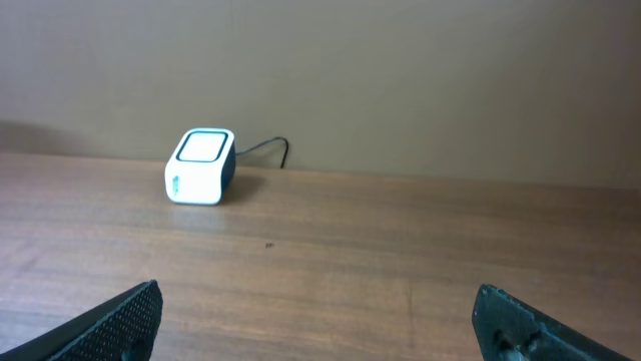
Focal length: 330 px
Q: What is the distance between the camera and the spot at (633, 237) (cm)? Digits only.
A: 45.3
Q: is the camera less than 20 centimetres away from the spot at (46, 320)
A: No.
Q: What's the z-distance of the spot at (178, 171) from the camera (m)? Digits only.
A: 0.494
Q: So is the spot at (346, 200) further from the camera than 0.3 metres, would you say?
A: Yes.
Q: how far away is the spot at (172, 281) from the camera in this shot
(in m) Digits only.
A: 0.361
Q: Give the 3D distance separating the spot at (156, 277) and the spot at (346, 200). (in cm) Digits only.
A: 29.5
